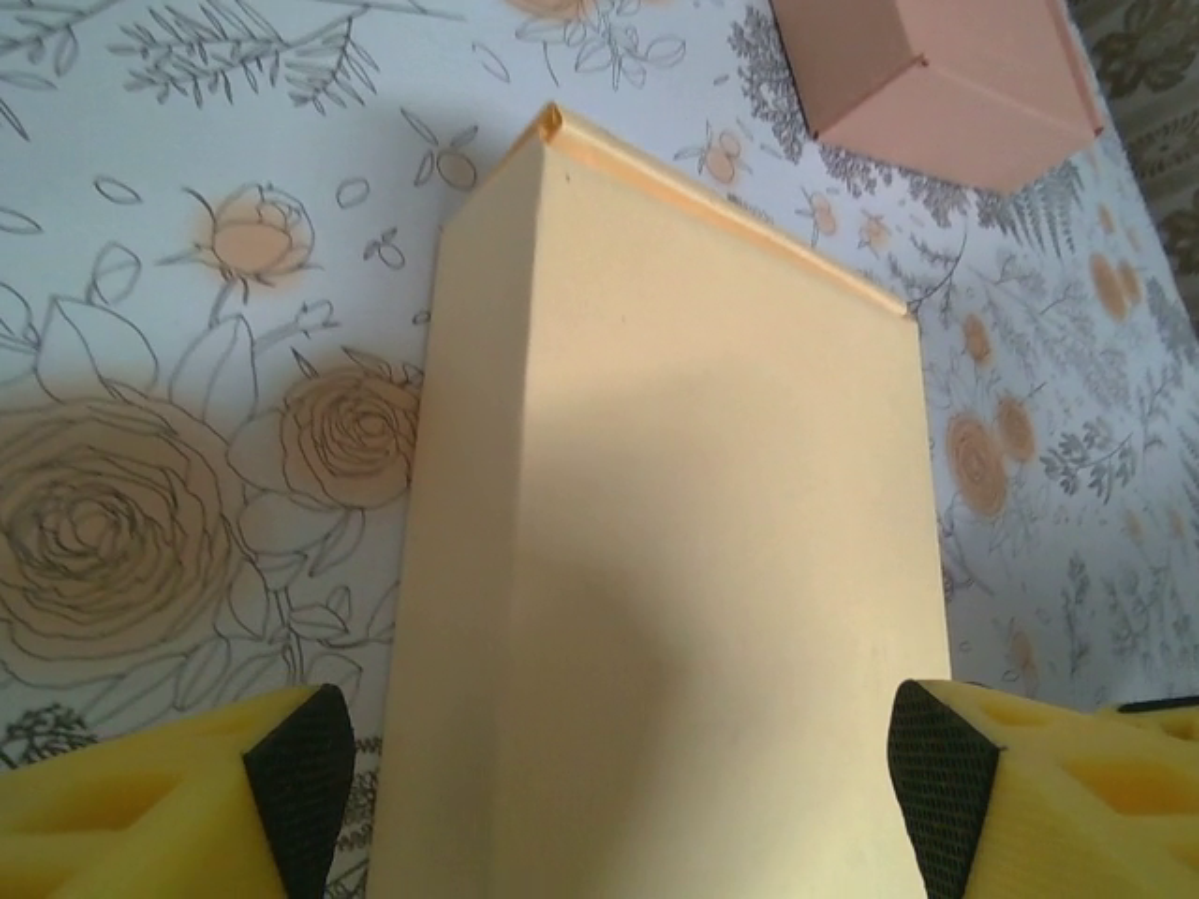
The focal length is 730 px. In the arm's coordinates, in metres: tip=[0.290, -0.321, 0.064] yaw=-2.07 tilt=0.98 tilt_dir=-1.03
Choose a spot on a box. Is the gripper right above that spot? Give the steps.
Box: at (667, 609)
Going straight down, the gripper lands at: (593, 717)
Gap right in the picture: about 0.012 m
Gap up in the picture: about 0.015 m
Picture right, in the arm's axes = (cos(yaw), sin(yaw)) = (cos(-2.07), sin(-2.07)) = (-0.479, -0.878)
Picture up, in the arm's axes = (-sin(yaw), cos(yaw)) = (0.878, -0.479)
Move = gap right * picture right + gap up * picture up = 0.012 * (-0.479, -0.878) + 0.015 * (0.878, -0.479) = (0.007, -0.018) m
New position = tip + move = (0.290, -0.321) + (0.007, -0.018) = (0.297, -0.339) m
Distance to move = sqrt(0.007^2 + (-0.018)^2) = 0.019 m
Lined up (within 0.02 m)? 0.019 < 0.02, so yes
